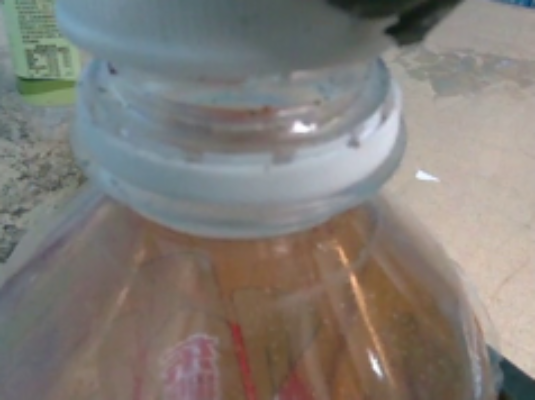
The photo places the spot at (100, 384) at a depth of six centimetres.
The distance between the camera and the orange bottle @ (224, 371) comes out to six centimetres.
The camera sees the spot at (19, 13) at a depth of twenty-seven centimetres.
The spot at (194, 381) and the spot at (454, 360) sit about three centimetres from each other.
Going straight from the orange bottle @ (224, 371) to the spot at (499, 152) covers thirty-three centimetres.
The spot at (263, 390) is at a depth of six centimetres.
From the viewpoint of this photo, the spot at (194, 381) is six centimetres away.
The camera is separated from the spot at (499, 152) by thirty-five centimetres.
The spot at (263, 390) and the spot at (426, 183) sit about twenty-eight centimetres from each other.
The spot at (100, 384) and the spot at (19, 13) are twenty-six centimetres apart.
